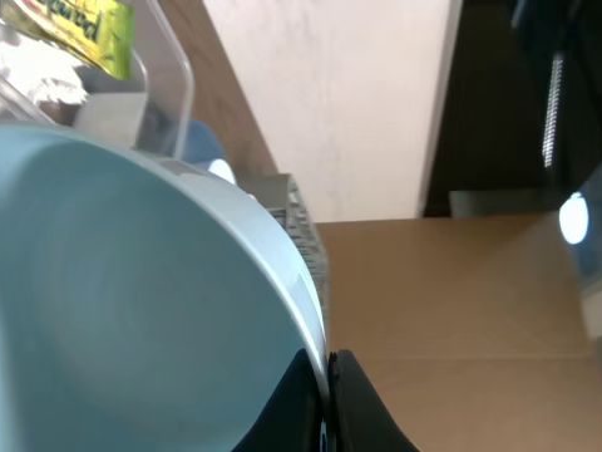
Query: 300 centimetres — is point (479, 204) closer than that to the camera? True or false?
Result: True.
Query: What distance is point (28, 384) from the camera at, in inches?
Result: 5.3 inches.
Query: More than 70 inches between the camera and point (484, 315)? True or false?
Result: False.
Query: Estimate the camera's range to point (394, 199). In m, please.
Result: 1.132 metres.
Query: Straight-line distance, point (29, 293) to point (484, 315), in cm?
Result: 115.7 centimetres.
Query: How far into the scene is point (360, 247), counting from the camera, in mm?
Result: 1246 millimetres.
